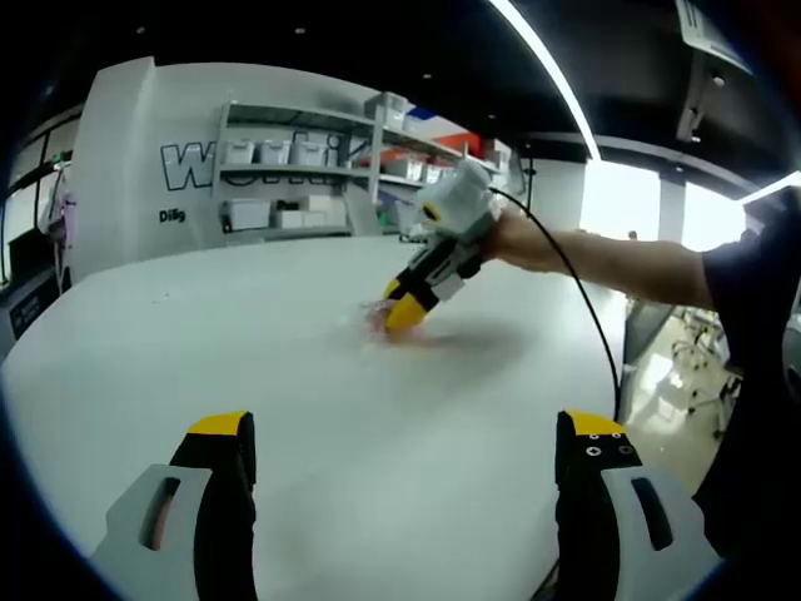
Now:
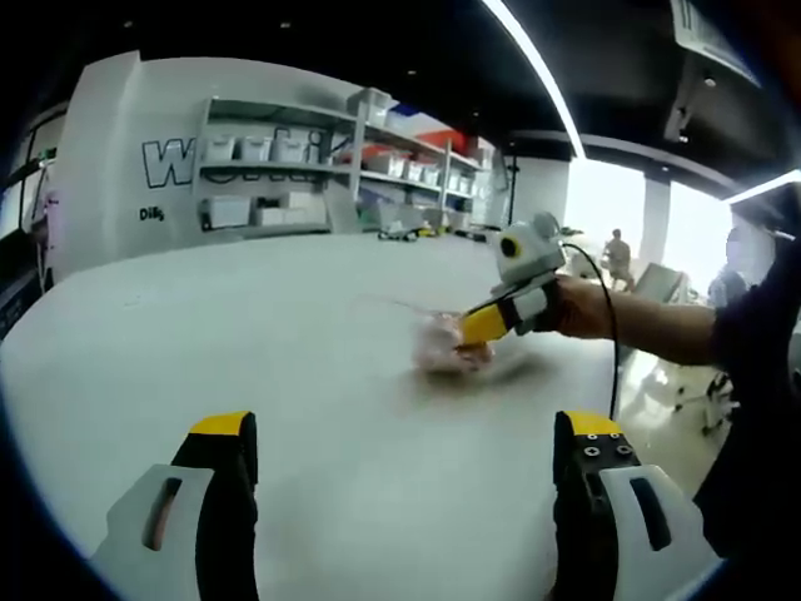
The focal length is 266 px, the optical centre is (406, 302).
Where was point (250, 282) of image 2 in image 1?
[282, 282]
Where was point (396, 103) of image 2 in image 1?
[412, 106]
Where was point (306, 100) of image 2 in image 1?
[323, 105]
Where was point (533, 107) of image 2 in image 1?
[547, 108]
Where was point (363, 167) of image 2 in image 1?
[382, 170]
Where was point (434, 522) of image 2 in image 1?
[465, 482]
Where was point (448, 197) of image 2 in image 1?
hidden
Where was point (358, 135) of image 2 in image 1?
[376, 139]
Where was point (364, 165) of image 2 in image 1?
[383, 169]
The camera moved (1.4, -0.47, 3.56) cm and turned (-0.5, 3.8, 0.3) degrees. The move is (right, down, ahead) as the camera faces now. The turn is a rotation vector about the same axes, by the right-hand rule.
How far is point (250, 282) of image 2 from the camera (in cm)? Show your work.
Match in image 1: (282, 282)
Lens distortion: too large to triangulate
Depth ≈ 45.5 cm
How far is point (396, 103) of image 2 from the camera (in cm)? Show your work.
Match in image 1: (412, 106)
Lens distortion: too large to triangulate
Depth ≈ 289.4 cm
